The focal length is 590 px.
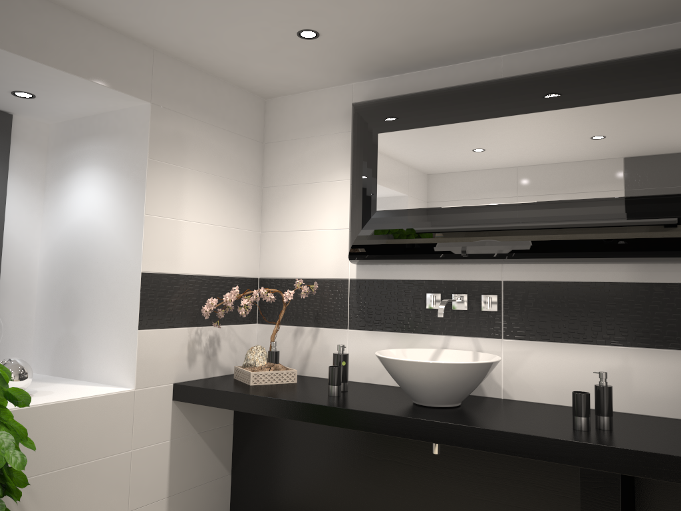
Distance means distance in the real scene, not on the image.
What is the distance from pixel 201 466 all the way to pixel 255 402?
2.41 ft

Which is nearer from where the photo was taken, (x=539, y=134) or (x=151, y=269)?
(x=539, y=134)

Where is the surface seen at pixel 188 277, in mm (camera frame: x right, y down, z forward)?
(-804, 217, 3118)

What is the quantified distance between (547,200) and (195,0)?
5.60 feet

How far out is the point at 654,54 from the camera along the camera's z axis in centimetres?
243

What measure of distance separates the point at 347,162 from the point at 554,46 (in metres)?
1.22

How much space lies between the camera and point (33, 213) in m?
3.28

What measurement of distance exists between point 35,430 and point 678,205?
8.82ft

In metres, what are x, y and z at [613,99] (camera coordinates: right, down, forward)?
(1.12, -0.56, 2.42)

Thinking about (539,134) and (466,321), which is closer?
(539,134)

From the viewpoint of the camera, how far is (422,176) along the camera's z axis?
283 centimetres

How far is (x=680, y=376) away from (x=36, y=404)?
264cm

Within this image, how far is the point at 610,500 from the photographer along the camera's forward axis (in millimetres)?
1936

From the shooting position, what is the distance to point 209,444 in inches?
127

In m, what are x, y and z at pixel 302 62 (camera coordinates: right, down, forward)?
(-0.20, -0.91, 3.10)

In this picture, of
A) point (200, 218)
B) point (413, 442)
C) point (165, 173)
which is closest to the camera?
point (413, 442)

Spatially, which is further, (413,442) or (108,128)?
(108,128)

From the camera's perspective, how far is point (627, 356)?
2.53m

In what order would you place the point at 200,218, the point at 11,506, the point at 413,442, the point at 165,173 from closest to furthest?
1. the point at 11,506
2. the point at 413,442
3. the point at 165,173
4. the point at 200,218

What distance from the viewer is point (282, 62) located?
3.11 meters

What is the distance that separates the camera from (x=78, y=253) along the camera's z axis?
3.12 meters

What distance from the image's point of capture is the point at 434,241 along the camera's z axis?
281 cm

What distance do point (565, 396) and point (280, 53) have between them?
2138 millimetres
